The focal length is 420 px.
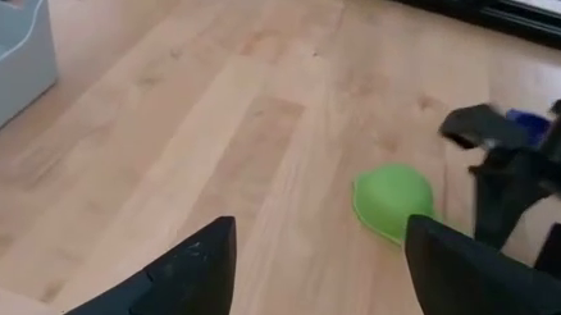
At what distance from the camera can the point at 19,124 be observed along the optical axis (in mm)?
334

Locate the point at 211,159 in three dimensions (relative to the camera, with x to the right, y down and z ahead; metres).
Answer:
(-0.056, 0.002, 0.339)

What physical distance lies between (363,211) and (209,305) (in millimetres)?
249

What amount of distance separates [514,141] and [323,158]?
5.89 inches

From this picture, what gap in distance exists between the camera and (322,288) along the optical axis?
276mm

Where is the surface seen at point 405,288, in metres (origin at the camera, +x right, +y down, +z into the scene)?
(0.087, 0.091, 0.285)

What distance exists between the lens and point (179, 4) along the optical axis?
0.494m

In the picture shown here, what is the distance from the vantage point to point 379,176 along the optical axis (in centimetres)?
32.0

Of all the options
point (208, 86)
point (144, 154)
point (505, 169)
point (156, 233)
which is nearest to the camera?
point (505, 169)

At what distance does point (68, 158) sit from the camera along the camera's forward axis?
0.319m

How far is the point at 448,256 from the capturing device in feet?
0.271

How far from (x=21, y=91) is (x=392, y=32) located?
0.412m

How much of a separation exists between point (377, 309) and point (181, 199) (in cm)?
15.9

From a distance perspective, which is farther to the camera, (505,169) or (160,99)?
(160,99)

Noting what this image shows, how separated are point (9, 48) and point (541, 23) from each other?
0.642 metres

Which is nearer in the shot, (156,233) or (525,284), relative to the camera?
(525,284)

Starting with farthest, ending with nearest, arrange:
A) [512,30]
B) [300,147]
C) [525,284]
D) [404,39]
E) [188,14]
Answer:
[512,30], [404,39], [188,14], [300,147], [525,284]

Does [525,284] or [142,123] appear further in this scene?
[142,123]

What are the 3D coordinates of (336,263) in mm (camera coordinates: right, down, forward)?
(39, 75, 291)

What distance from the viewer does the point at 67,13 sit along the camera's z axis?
1.469 ft

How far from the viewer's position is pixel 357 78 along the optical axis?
0.446 metres

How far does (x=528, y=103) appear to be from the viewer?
464 millimetres

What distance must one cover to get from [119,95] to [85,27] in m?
0.117
